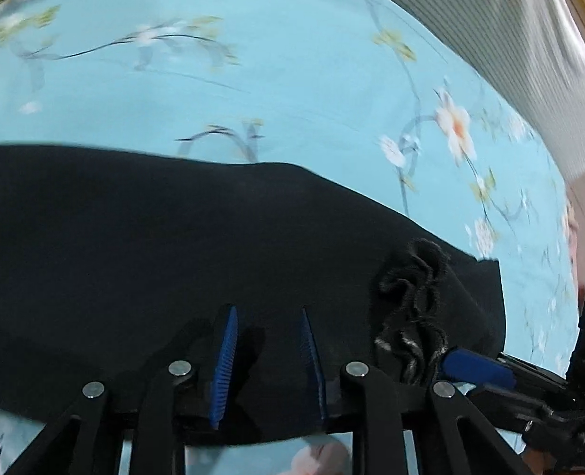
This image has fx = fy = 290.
<question>Tell me the distance between the camera and the point at (326, 30).</question>
<answer>The point at (326, 30) sits about 27.1 cm away.</answer>
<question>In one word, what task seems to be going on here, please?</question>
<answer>Folding</answer>
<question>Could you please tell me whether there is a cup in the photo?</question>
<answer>No, there is no cup in view.</answer>
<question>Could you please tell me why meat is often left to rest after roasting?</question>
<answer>Resting helps the meat hold on to its juices when it is sliced.</answer>
<question>how far away is the bedsheet located at (227, 77) from the camera in this shot</question>
<answer>The camera is 22.3 cm from the bedsheet located at (227, 77).</answer>
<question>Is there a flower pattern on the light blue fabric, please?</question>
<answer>Yes, there is.</answer>
<question>what depth is the spot located at (161, 261) at</question>
<answer>Somewhere near 14.7 cm.</answer>
<question>Let me know the depth of the point at (145, 256).</question>
<answer>Estimated at 14.4 cm.</answer>
